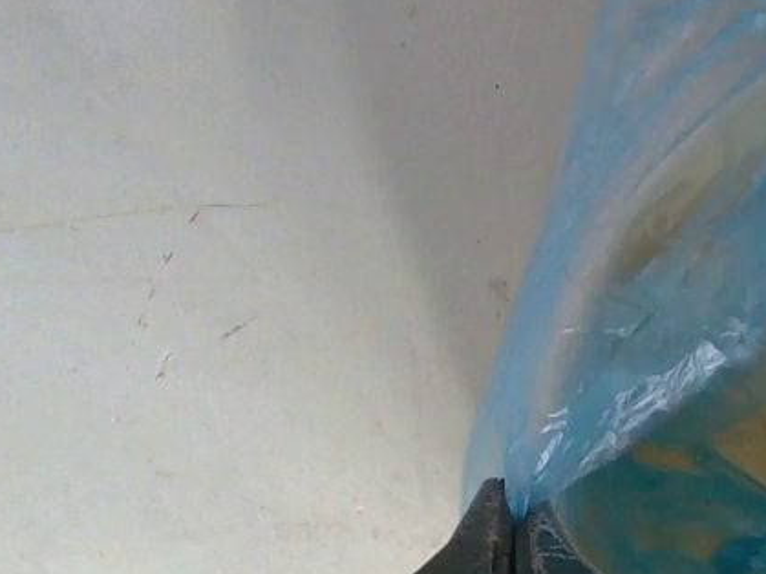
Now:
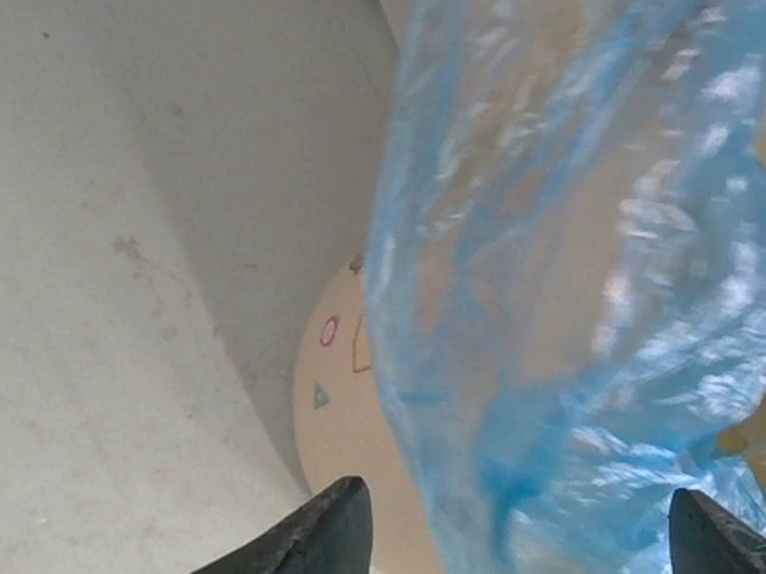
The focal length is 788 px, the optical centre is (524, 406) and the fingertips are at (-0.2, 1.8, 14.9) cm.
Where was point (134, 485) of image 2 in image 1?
[437, 495]
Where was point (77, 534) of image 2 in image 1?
[380, 528]
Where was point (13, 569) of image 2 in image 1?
[324, 543]
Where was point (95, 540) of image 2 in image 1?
[392, 537]
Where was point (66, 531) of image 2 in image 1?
[373, 522]
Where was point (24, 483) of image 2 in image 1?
[357, 472]
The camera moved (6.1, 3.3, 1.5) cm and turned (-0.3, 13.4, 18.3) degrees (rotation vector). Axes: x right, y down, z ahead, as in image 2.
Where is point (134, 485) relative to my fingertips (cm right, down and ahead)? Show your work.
Match in image 1: (437, 495)
Lens distortion: small
With the camera's turn undone = (437, 495) rotated by (0.3, -13.4, -18.3) degrees = (280, 549)
Disparity in x = 280 − 134 = 146 px
Pixels from centre = 280 − 524 = -244 px
Depth = (focal length × move right − pixels from centre × move ahead) / disparity = (788 × 6.1 − (-244) × 1.5) / 146 = (4806.8 − (-366)) / 146 = 5172.8 / 146 = 35.4 cm
Right of the camera = (x − centre x) × depth / focal length = (134 − 524) × 35.4 / 788 = -17.5 cm
Down from the camera = (y − centre y) × depth / focal length = (485 − 406) × 35.4 / 788 = 3.5 cm
From the fingertips = (right, down, depth) − fingertips = (-17.5, 3.5, 35.4) − (-0.2, 1.8, 14.9) = (-17.3, 1.7, 20.5) cm
Between the fingers? no
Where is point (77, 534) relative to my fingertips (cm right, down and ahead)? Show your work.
Match in image 1: (380, 528)
Lens distortion: small
With the camera's turn undone = (380, 528) rotated by (0.3, -13.4, -18.3) degrees = (231, 604)
Disparity in x = 231 − 77 = 154 px
Pixels from centre = 231 − 524 = -293 px
Depth = (focal length × move right − pixels from centre × move ahead) / disparity = (788 × 6.1 − (-293) × 1.5) / 154 = (4806.8 − (-439.5)) / 154 = 5246.3 / 154 = 34.1 cm
Right of the camera ≈ -19.5 cm
Down from the camera ≈ 5.6 cm
From the fingertips = (right, down, depth) − fingertips = (-19.5, 5.6, 34.1) − (-0.2, 1.8, 14.9) = (-19.3, 3.8, 19.2) cm
Between the fingers? no
